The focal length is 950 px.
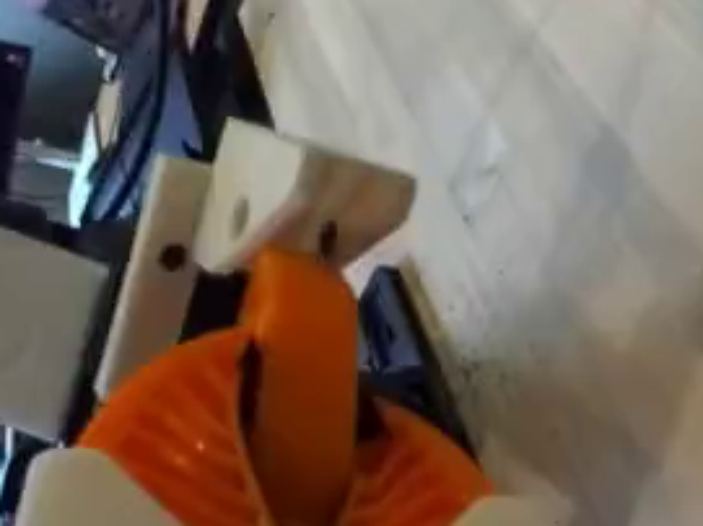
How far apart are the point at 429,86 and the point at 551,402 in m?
0.21

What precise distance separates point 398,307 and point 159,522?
366mm

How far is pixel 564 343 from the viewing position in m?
0.40

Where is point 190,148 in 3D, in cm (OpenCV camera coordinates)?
(-13.9, -9.8, 81.9)

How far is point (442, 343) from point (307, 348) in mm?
304

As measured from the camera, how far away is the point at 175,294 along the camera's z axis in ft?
0.85

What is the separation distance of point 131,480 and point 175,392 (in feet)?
0.07

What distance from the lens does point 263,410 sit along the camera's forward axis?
178 millimetres

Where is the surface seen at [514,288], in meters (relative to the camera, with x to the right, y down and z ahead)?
(0.073, 0.012, 0.435)

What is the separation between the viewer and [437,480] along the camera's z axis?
16.7cm

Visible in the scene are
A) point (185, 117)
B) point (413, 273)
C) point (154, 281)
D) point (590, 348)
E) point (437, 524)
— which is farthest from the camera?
point (185, 117)

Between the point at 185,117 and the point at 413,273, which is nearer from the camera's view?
the point at 413,273

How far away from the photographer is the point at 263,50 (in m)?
0.81

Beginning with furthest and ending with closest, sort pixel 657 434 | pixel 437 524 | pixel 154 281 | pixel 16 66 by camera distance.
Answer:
pixel 16 66 → pixel 657 434 → pixel 154 281 → pixel 437 524

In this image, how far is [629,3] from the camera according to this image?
396mm

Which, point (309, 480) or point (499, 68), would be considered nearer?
point (309, 480)

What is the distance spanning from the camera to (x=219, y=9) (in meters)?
1.33

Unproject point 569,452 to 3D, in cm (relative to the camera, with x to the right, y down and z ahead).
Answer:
(8.7, 7.6, 38.4)

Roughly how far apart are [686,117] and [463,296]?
15.0 cm

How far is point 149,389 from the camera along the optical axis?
0.566 ft

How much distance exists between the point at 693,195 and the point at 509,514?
0.22 meters

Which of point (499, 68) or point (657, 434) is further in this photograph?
point (499, 68)

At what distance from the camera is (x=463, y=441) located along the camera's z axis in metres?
0.45
